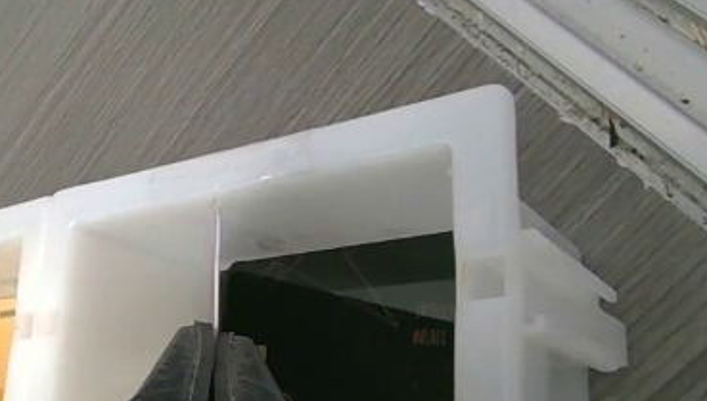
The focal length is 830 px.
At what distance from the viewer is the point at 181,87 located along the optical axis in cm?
31.2

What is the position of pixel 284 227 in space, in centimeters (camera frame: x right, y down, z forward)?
(-1.7, 0.7, 19.9)

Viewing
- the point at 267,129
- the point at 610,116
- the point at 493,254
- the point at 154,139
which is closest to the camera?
the point at 493,254

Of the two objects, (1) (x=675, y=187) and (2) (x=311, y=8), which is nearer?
(1) (x=675, y=187)

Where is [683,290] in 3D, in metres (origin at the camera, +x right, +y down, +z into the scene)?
(0.075, 0.021, 0.203)

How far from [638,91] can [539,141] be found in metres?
0.04

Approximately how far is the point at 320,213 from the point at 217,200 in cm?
2.4

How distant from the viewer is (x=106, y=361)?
0.668ft

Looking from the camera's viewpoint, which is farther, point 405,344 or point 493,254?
point 405,344

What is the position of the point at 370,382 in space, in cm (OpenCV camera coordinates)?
(0.4, 4.3, 19.7)

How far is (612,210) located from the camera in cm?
21.7

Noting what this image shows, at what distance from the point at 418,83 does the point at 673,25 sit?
7.8 centimetres

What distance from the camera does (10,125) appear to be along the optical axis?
0.37m

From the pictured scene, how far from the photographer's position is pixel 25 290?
203 mm

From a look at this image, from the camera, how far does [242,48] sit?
0.989ft

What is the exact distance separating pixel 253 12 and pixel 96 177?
9.1 cm

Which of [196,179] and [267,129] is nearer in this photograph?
[196,179]

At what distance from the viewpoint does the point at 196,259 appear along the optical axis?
0.727 feet

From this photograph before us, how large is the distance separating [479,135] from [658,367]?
84 mm

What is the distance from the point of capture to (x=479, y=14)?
10.43 inches

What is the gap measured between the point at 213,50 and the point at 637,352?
0.601 ft

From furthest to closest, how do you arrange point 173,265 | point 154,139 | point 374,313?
point 154,139, point 173,265, point 374,313

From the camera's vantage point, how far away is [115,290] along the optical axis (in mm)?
208
